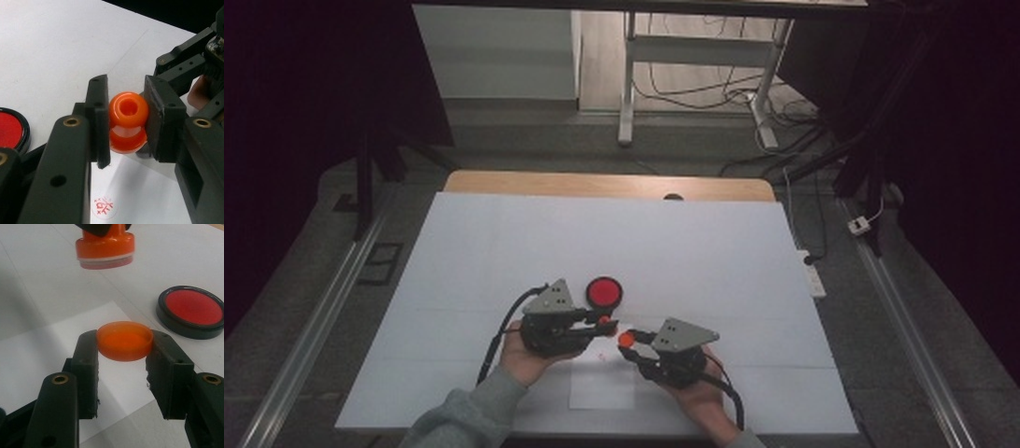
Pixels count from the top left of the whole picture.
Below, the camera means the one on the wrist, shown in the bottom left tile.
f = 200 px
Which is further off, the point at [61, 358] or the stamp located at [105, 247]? The point at [61, 358].
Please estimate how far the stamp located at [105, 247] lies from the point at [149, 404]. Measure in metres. 0.106 m.
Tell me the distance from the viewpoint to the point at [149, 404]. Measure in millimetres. 140 mm.
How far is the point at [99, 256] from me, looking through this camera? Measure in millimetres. 81 mm.
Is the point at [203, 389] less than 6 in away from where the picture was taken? Yep.
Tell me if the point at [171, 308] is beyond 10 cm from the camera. Yep.
